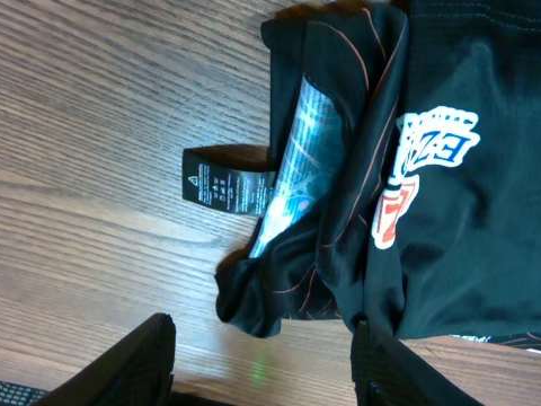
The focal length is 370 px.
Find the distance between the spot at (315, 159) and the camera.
Approximately 0.161 m
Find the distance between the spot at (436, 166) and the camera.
Approximately 0.142 m
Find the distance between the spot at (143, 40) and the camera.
Approximately 0.142 m
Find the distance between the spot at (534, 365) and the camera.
Approximately 0.272 m
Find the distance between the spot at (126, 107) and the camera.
Approximately 0.161 m
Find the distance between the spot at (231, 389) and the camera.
Approximately 0.323 m
